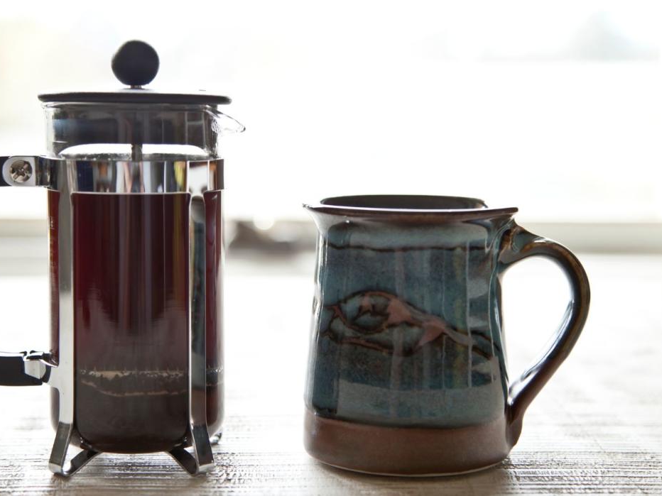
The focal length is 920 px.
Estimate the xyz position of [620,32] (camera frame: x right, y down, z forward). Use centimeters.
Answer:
(47, -35, 151)

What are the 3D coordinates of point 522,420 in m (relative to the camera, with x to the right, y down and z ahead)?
(0.11, 0.10, 0.51)

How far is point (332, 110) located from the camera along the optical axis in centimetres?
149

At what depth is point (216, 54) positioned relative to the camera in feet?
4.81

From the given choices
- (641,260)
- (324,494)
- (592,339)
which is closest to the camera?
(324,494)

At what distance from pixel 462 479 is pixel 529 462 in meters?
0.06

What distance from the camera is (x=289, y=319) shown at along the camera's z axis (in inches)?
36.9

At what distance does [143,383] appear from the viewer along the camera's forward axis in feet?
1.58

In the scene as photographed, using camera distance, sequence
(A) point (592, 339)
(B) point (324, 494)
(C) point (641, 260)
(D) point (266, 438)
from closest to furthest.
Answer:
(B) point (324, 494) → (D) point (266, 438) → (A) point (592, 339) → (C) point (641, 260)

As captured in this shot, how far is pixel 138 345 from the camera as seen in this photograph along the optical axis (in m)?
0.48

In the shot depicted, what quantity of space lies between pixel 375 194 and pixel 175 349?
146 millimetres

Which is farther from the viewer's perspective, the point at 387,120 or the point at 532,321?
the point at 387,120

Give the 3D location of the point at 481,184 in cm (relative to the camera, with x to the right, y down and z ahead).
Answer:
(25, -11, 154)

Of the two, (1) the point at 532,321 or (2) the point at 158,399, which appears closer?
(2) the point at 158,399

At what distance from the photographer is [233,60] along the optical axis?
4.82 feet

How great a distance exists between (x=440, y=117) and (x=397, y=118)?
0.07m

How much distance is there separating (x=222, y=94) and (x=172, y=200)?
0.06 meters

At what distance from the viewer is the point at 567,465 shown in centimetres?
52

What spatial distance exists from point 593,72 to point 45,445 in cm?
122

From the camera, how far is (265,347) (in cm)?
81

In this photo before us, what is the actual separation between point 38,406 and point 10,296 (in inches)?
17.9

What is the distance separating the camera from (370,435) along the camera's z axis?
18.5 inches

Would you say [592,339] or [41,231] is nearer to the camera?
[592,339]
